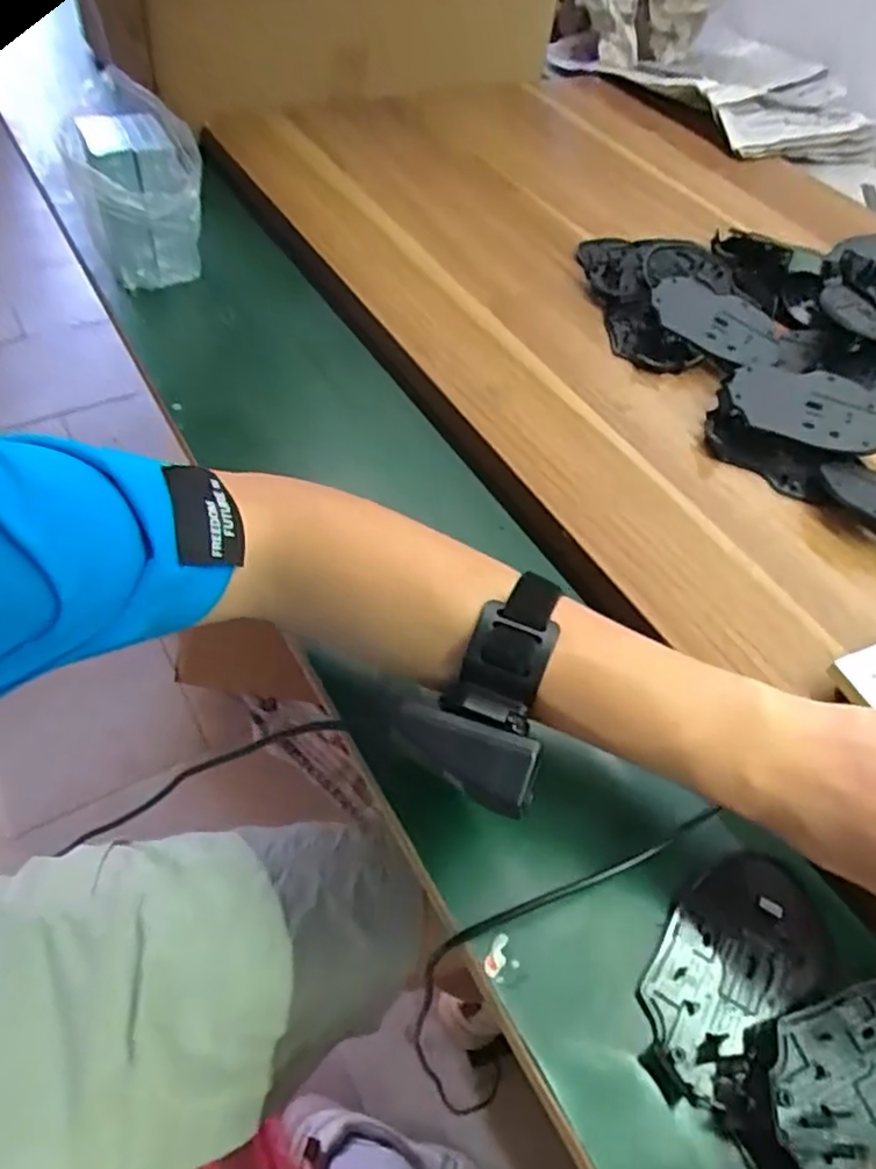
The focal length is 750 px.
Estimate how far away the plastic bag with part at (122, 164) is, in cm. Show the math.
Endpoints: (104, 68), (177, 286)
Actual span ≈ 19.4 cm
Span in the image = √((177 - 104)² + (286 - 68)²) = 230 px
Distance from the camera = focal length × actual span / span in the image = 750 × 19.4 / 230 = 63.3 cm
